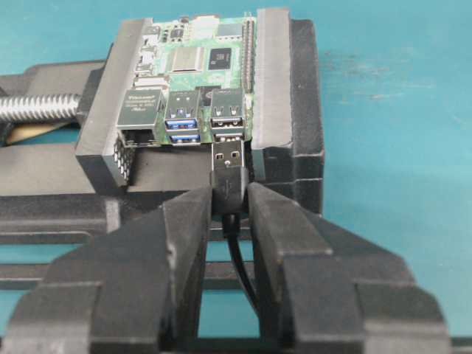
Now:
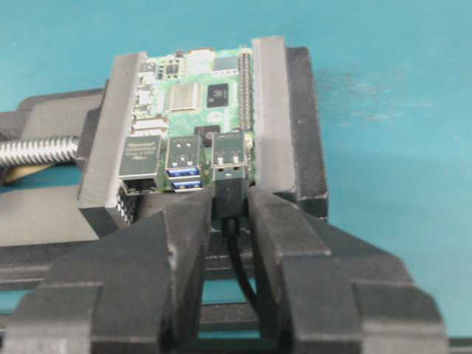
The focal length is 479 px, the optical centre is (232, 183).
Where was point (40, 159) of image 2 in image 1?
[41, 115]
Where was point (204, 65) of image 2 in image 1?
[209, 30]
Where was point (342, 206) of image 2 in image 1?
[338, 178]
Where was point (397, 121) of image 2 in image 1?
[397, 100]
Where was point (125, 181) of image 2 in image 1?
[123, 132]
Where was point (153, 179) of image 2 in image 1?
[151, 131]
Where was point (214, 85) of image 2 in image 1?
[217, 49]
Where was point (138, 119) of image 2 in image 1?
[140, 77]
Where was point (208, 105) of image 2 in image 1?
[210, 67]
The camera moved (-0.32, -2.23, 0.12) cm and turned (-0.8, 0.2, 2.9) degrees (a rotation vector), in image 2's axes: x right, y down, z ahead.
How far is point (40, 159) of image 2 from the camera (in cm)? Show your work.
Match in image 1: (41, 115)
Lens distortion: small
Corrected for the turn = (41, 115) rotated by (0.8, -0.2, -2.9) degrees = (35, 118)
Shift in y = 118 - 159 = -41 px
Pixels from centre = 118 - 183 = -65 px
Depth = (focal length * move down - pixels from centre * move ahead) / shift = (479 * (-2.23) - (-65) * 0.12) / (-41) = (-1068.17 - (-7.8)) / (-41) = -1060.37 / (-41) = 25.9 cm
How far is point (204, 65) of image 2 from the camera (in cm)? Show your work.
Match in image 1: (209, 30)
Lens distortion: small
Corrected for the turn = (209, 30) rotated by (0.8, -0.2, -2.9) degrees = (199, 24)
Shift in y = 24 - 65 = -41 px
Pixels from centre = 24 - 183 = -159 px
Depth = (focal length * move down - pixels from centre * move ahead) / shift = (479 * (-2.23) - (-159) * 0.12) / (-41) = (-1068.17 - (-19.08)) / (-41) = -1049.09 / (-41) = 25.6 cm
